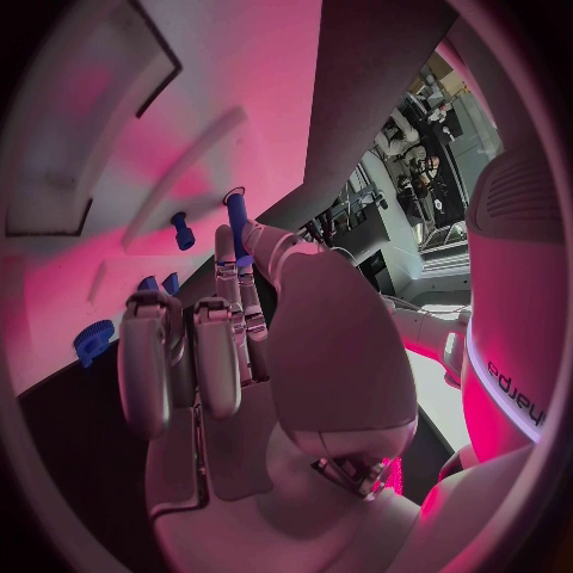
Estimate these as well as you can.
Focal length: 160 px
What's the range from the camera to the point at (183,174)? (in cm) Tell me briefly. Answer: Somewhere near 7 centimetres.
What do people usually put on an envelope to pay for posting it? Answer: A postage stamp.
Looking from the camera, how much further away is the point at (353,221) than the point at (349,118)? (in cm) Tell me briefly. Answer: The point at (353,221) sits 125 centimetres further back.
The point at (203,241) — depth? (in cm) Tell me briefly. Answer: 17 centimetres, roughly.
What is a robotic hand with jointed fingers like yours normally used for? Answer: It is normally used for grasping and handling objects.
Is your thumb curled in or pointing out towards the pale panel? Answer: My thumb is pointing out towards the panel.
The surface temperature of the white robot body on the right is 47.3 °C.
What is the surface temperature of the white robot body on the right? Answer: Its surface temperature is 47.3 °C.
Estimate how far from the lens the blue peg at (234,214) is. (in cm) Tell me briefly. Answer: I'd say 13 centimetres.
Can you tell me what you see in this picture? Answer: A robotic hand with metallic fingers reaches towards blue parts on a pale panel under pink light, with another part of a robot on the right and a cluttered room behind.
